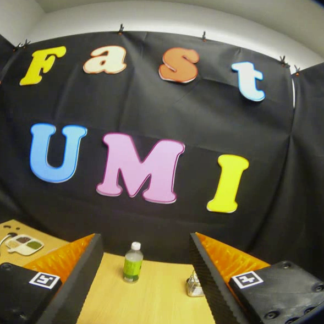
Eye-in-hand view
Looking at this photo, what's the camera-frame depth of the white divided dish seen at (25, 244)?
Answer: Close to 55.0 centimeters.
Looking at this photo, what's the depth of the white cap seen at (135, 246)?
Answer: Close to 53.2 centimeters.
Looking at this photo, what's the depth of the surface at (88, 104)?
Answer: Close to 78.7 centimeters.
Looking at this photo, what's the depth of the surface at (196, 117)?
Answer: Close to 80.0 centimeters.
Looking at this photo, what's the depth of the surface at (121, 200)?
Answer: Close to 77.8 centimeters.
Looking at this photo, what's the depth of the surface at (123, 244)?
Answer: Close to 77.2 centimeters.
